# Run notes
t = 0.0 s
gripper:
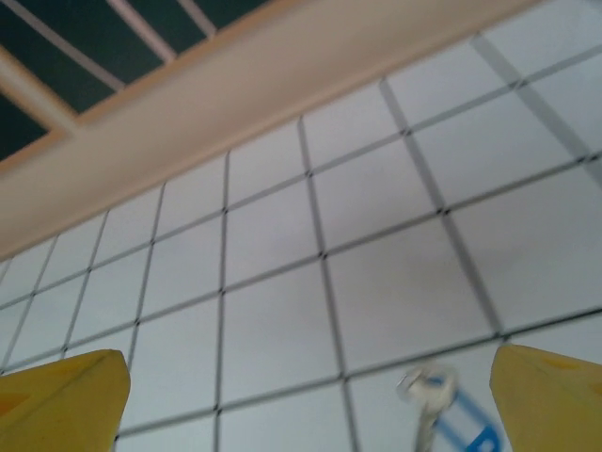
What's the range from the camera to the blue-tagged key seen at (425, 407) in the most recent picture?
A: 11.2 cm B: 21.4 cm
B
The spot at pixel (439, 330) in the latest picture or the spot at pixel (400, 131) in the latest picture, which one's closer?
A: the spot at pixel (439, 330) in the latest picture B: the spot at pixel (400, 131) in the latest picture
A
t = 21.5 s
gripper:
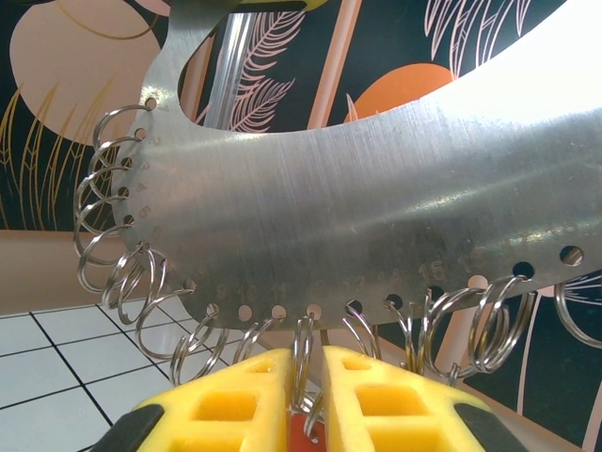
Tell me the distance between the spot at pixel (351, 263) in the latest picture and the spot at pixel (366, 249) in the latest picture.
0.5 cm
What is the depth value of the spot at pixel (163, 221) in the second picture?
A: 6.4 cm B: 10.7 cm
B
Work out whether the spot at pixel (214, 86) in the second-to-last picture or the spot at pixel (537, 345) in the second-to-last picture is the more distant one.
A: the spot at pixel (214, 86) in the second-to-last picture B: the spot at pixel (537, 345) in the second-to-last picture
A
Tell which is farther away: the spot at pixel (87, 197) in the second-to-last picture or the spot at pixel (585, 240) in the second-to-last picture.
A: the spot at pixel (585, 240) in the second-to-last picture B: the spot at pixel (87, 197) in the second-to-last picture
B
